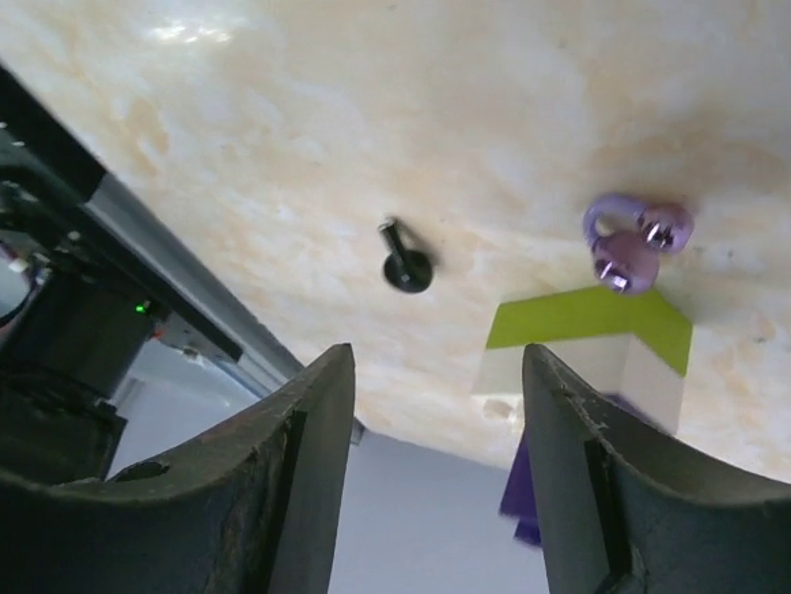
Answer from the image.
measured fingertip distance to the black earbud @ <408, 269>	62 millimeters
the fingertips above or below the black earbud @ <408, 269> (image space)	below
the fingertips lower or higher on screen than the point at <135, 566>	higher
